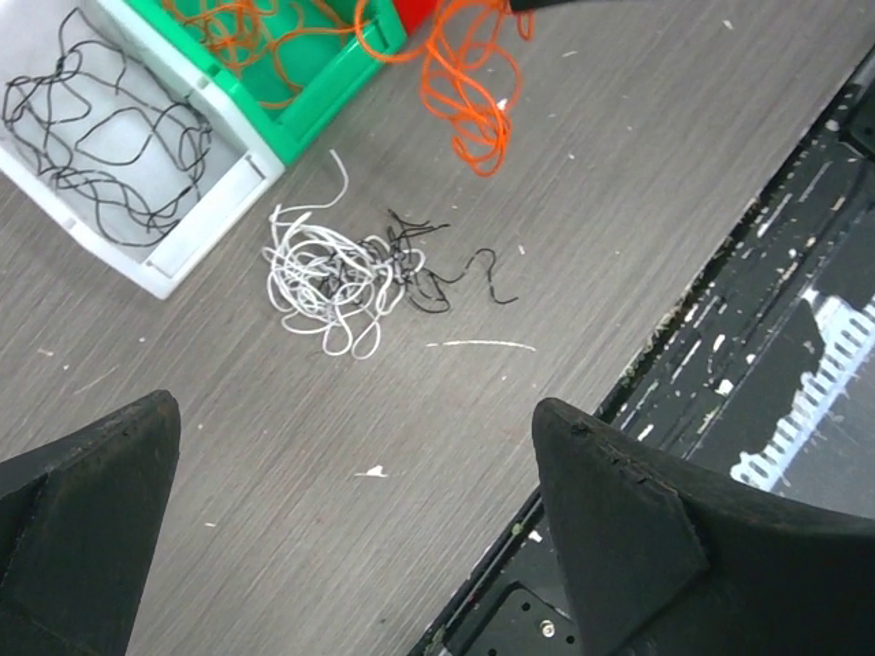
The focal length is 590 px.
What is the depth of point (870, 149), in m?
0.434
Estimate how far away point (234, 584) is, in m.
0.415
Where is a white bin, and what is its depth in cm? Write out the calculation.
Pixel: (3, 44)
Edge pixels: (30, 195), (169, 45)
Size in the image = sqrt((169 - 30)^2 + (195 - 45)^2) = 205 px
True size ≈ 11.7 cm
Distance from the camera = focal length * true size / size in the image = 590 * 11.7 / 205 = 33.7 cm
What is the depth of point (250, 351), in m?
0.418
